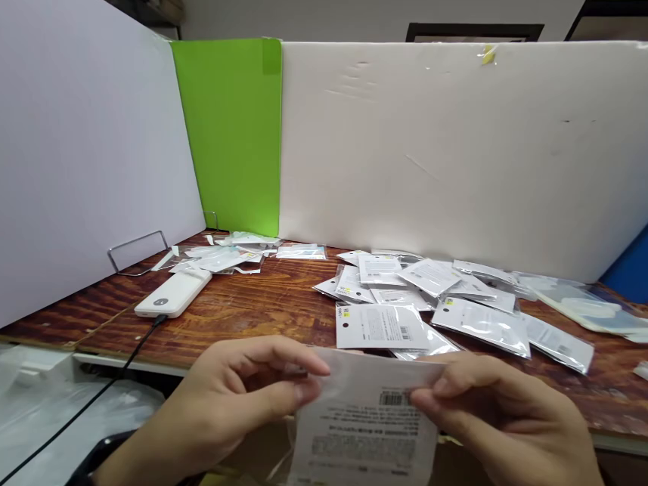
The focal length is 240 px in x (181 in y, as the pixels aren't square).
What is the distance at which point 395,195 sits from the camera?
621mm

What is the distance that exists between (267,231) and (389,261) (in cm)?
38.7

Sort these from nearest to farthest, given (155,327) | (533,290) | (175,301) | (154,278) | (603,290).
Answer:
1. (155,327)
2. (175,301)
3. (154,278)
4. (533,290)
5. (603,290)

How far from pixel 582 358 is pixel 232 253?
2.161 ft

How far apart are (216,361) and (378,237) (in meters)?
0.592

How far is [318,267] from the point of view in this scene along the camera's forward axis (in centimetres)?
59.4

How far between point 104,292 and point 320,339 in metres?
0.421

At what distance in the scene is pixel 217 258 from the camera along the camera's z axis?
53.4cm

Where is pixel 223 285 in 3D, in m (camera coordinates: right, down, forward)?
(-0.208, 0.117, 0.479)

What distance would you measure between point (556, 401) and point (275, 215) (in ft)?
2.172

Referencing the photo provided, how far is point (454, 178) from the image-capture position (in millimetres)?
576

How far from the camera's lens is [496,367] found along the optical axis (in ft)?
0.455

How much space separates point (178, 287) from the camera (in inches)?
16.29

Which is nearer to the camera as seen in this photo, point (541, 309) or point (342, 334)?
point (342, 334)

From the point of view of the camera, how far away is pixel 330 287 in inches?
18.46

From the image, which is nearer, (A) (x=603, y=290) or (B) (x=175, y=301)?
(B) (x=175, y=301)

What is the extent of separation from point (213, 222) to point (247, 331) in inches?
21.24

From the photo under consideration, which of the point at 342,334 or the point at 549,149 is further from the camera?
the point at 549,149

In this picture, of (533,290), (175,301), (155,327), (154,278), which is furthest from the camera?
(533,290)

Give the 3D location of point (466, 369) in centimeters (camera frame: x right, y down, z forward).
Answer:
(8.2, 9.7, 14.1)

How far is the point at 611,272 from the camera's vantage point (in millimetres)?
632

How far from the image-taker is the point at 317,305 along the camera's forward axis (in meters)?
0.446

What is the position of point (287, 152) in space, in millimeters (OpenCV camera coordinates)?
(-94, -302, 600)
